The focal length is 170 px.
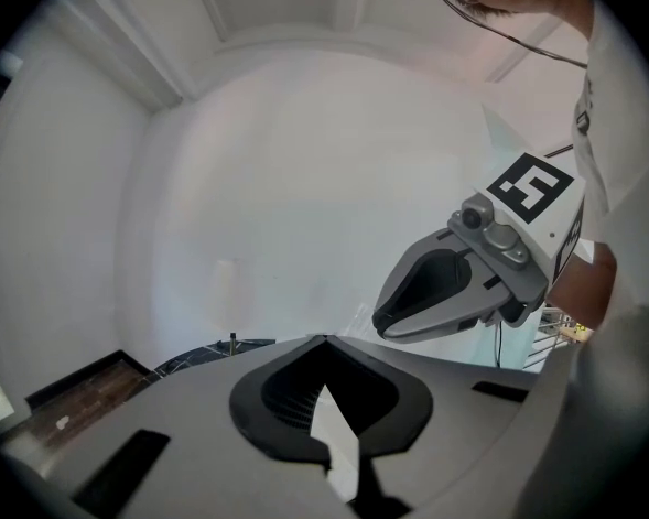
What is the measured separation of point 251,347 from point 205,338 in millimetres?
348

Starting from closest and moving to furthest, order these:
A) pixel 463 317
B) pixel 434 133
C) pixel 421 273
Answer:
1. pixel 463 317
2. pixel 421 273
3. pixel 434 133

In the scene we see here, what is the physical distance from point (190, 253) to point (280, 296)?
532 mm

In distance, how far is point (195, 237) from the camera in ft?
2.36

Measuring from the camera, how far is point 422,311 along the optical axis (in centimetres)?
11.1

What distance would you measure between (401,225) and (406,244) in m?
0.09

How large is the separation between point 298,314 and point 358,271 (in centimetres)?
34.0

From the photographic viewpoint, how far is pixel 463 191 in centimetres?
71.3

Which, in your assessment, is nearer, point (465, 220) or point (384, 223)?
point (465, 220)

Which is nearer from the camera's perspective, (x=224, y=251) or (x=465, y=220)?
(x=465, y=220)

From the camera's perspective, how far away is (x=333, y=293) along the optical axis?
0.74 metres

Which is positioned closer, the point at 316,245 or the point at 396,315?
the point at 396,315

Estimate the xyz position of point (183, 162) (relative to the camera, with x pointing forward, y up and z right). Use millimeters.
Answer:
(695, 551, -812)

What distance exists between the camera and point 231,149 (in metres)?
0.70

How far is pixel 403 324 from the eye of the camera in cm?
11.5

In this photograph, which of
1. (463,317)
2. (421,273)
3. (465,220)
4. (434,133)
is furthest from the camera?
(434,133)

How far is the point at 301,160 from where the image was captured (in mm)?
704

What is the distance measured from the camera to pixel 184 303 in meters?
0.73

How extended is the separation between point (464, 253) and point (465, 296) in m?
0.04

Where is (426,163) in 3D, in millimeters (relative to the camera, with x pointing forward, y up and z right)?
(704, 493, 531)

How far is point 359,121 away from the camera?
691 mm

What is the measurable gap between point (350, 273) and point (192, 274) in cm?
80.0

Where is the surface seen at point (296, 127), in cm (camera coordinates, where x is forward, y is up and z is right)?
(69.3, 66.5, -13.9)
